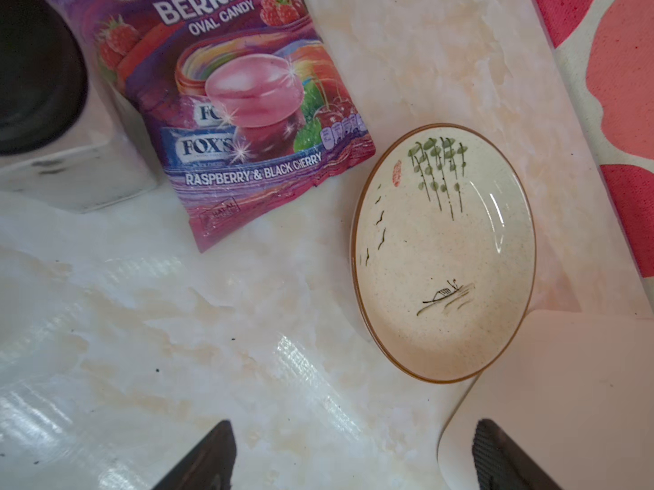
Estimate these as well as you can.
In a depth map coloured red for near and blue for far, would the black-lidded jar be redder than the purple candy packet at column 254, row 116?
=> yes
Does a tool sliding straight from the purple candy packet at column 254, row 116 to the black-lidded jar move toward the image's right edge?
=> no
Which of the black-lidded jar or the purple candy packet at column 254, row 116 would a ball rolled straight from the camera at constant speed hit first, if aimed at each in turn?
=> the black-lidded jar
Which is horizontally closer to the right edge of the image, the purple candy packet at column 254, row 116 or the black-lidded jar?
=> the purple candy packet
